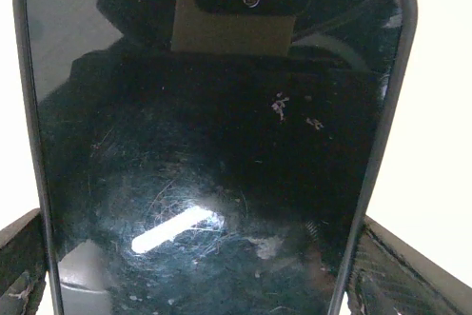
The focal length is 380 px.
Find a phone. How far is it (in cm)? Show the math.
Position in the image: (213, 81)
Edges: (29, 133), (386, 133)
Span in pixels = 386 - 29 = 357 px
Real span: about 7.4 cm
Distance = focal length * real span / span in pixels = 380 * 7.4 / 357 = 7.9 cm
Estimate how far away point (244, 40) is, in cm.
7.0
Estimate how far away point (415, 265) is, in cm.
6.5
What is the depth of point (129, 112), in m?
0.076
